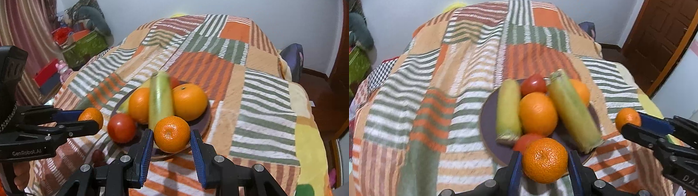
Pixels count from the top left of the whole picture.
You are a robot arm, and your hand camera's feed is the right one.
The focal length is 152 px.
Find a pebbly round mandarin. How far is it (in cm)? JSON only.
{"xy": [545, 160], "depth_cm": 10.6}
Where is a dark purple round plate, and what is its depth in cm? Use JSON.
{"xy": [486, 120], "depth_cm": 21.5}
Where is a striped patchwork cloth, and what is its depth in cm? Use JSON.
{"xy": [422, 115], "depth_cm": 18.0}
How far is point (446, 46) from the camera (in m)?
0.31
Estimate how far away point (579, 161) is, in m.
0.10
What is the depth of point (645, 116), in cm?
15.9
